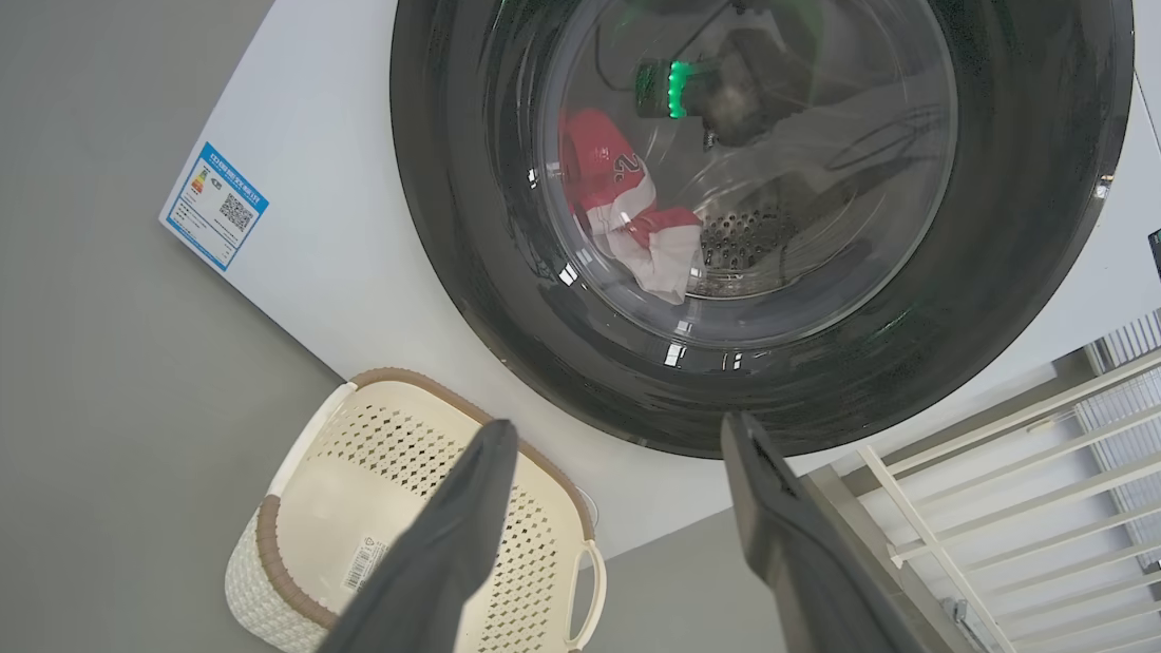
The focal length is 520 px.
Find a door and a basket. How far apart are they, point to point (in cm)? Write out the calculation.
Door: at (467, 237), depth ≈ 36.9 cm
Basket: at (382, 469), depth ≈ 50.3 cm
Gap in the image plane ≈ 23.7 cm
Depth gap = 50.3 - 36.9 = 13.4 cm
Total distance = sqrt(gap in the image plane^2 + depth gap^2) = sqrt(23.7^2 + 13.4^2) = 27.2 cm
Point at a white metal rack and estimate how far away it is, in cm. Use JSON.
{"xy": [1069, 500], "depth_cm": 129.6}
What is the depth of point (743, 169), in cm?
42.3
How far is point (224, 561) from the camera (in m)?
0.387
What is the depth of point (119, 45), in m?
0.528
